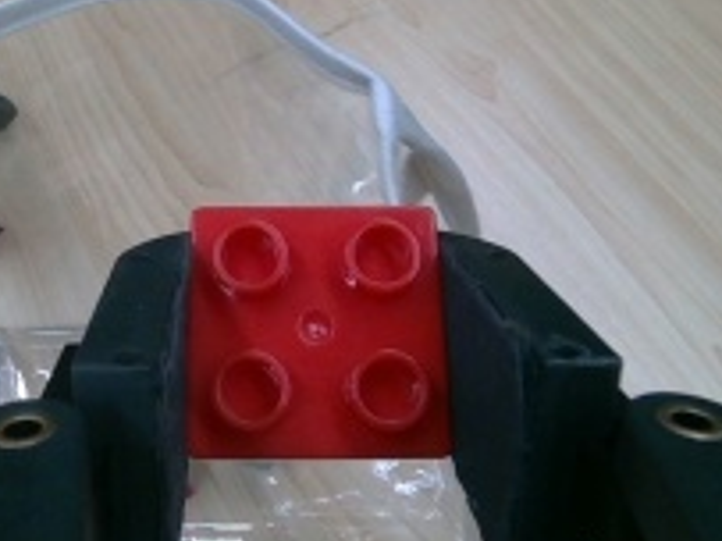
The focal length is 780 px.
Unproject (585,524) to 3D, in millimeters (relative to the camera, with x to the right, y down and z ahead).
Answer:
(22, 25, 81)

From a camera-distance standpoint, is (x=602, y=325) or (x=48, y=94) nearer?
(x=602, y=325)

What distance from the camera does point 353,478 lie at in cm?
36.1

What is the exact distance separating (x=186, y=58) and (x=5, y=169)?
12.6cm

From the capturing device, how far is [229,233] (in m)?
0.100

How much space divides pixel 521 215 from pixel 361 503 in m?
0.172

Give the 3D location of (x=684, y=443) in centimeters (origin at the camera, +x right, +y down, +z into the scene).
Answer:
(2.7, 1.5, 7.2)

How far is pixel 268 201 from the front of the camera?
16.41 inches

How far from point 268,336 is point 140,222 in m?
0.329

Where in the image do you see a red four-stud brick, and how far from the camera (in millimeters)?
(314, 336), 99 millimeters

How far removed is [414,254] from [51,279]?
1.098ft

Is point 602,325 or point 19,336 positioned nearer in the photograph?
point 19,336

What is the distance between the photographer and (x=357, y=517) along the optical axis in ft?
1.163

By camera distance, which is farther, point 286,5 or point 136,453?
point 286,5

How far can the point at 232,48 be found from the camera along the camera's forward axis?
459 millimetres

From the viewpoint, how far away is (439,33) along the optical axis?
471 mm

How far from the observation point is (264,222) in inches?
3.93

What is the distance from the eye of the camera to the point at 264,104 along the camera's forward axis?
0.443 meters
